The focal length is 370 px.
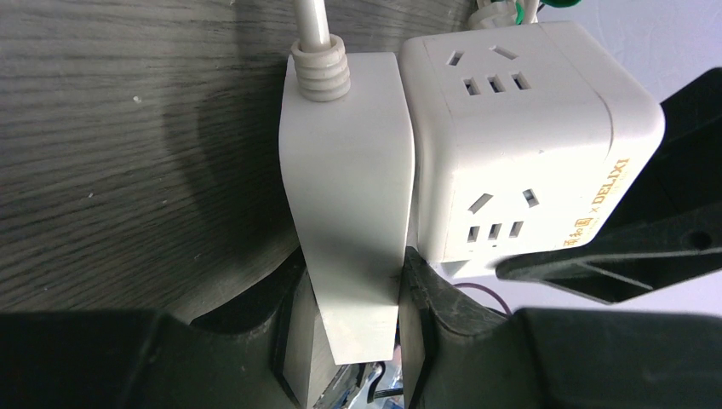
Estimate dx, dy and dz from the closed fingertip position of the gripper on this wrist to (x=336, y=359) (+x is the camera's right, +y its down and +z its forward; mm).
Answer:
(-9, 56, 28)

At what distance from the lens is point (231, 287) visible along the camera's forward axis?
0.128 metres

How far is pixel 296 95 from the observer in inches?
3.55

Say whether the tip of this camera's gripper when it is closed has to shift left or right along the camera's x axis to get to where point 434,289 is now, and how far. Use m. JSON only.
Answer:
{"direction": "right", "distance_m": 0.021}

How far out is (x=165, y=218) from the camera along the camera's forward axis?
9.1 cm

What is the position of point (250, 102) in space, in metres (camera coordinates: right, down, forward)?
(-0.031, -0.029, 0.104)

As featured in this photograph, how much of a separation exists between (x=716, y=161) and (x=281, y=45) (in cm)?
19.5

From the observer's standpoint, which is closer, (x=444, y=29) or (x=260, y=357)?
(x=260, y=357)

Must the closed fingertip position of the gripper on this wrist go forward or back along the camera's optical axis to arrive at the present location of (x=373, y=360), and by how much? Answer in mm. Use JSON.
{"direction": "forward", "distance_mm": 31}

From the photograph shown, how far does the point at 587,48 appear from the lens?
0.103m

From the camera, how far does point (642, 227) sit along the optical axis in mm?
161

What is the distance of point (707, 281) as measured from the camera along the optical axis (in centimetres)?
55.5

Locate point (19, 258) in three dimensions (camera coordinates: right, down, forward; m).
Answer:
(-0.061, 0.009, 0.065)

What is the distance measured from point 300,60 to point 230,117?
0.028m

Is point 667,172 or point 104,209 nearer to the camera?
point 104,209

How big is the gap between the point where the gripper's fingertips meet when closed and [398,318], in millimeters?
34

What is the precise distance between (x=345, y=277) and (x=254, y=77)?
0.066 metres

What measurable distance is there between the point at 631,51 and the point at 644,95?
559 millimetres

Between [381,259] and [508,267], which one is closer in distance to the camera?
[381,259]

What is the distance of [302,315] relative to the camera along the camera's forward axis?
109mm

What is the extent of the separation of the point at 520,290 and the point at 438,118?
2.332ft

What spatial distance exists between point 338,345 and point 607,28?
593 mm

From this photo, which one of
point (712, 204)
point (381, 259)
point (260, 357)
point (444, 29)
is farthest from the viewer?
point (444, 29)

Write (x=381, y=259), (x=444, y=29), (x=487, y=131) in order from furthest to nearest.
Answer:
(x=444, y=29), (x=381, y=259), (x=487, y=131)

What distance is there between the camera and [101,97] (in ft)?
0.222

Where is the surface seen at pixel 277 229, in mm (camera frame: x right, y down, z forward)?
(-32, 9, 143)

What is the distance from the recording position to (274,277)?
104 mm
